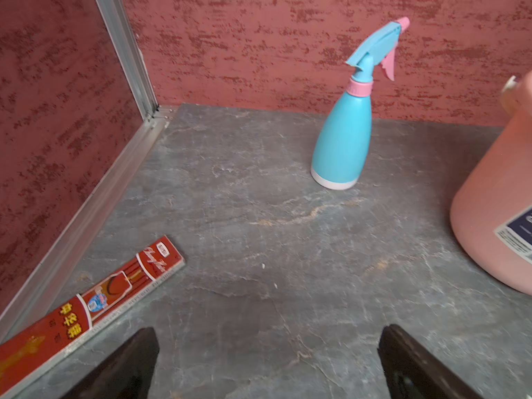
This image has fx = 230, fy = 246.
**Question:** Would you say the pink bucket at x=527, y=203 is less than 190 mm from the gripper's fingertips?
[A] No
[B] Yes
**Answer:** A

**Question:** Would you say the blue spray bottle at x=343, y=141 is less than 520 mm from the gripper's fingertips?
[A] Yes
[B] No
**Answer:** A

